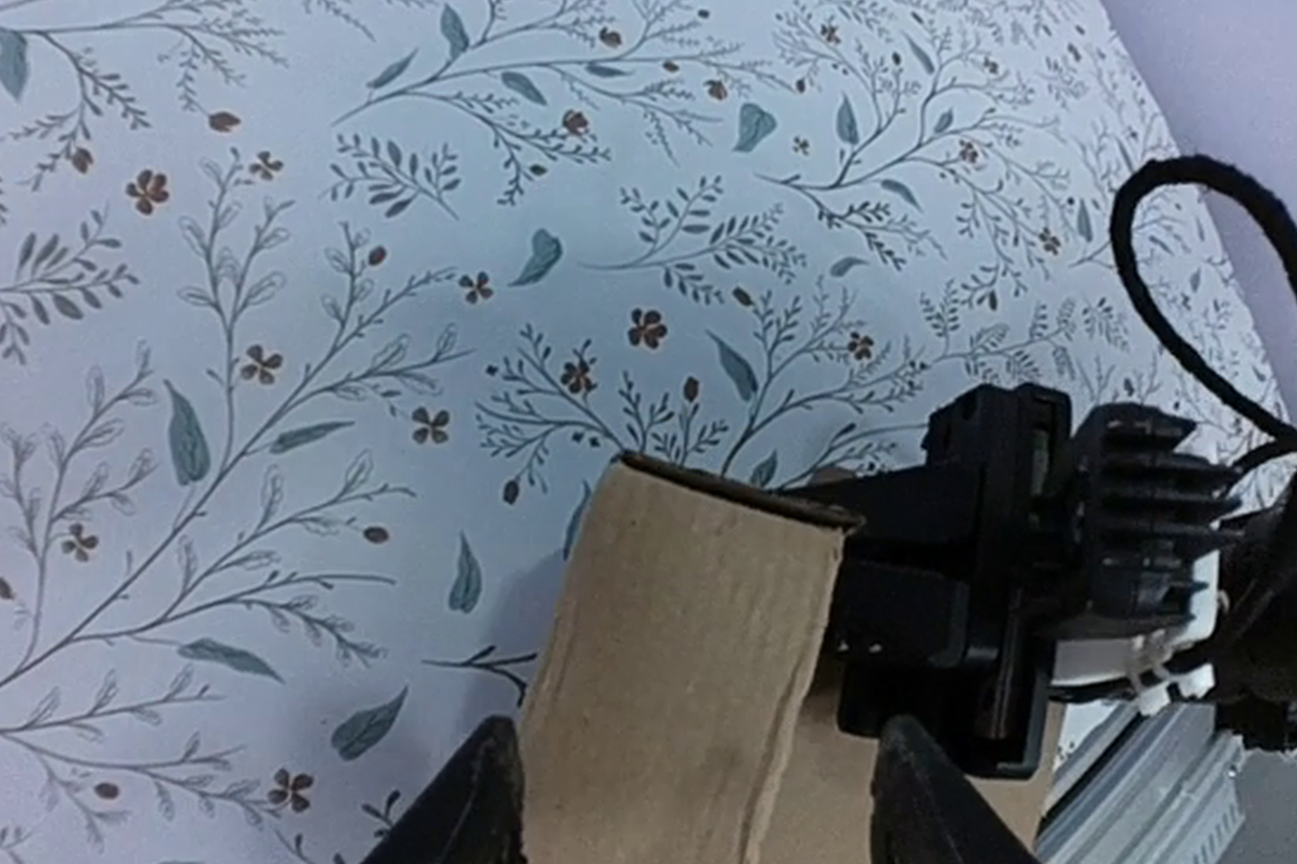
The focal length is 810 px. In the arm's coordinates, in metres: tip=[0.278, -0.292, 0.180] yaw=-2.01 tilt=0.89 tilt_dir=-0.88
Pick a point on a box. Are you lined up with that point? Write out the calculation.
Box: pixel (697, 787)
Where the gripper would land if lowered straight down: (577, 719)
Error right in the picture ~ 0.020 m
Error up in the picture ~ -0.013 m
Picture right, in the arm's axes = (cos(yaw), sin(yaw)) = (cos(-2.01), sin(-2.01)) = (-0.425, -0.905)
Picture up, in the arm's axes = (-sin(yaw), cos(yaw)) = (0.905, -0.425)
Move = error right * picture right + error up * picture up = 0.020 * (-0.425, -0.905) + (-0.013) * (0.905, -0.425) = (-0.020, -0.013) m
Goal = tip + move = (0.278, -0.292) + (-0.020, -0.013) = (0.258, -0.305) m
Distance to move = sqrt((-0.020)**2 + (-0.013)**2) = 0.024 m
Lined up (within 0.02 m)? 0.024 >= 0.02, so no
